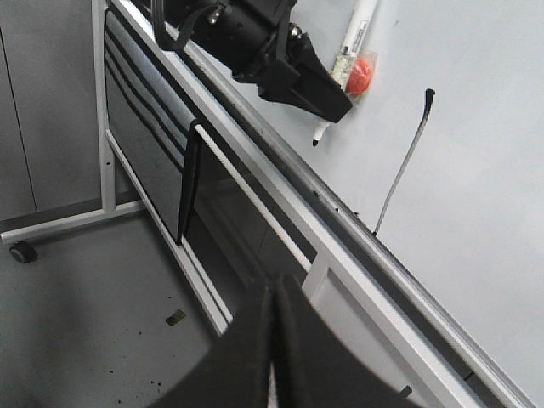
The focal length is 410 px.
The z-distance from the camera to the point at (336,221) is 41.1 cm.
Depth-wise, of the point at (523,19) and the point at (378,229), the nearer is the point at (523,19).
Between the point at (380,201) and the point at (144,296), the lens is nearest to the point at (380,201).
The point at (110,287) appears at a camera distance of 119.4 cm.
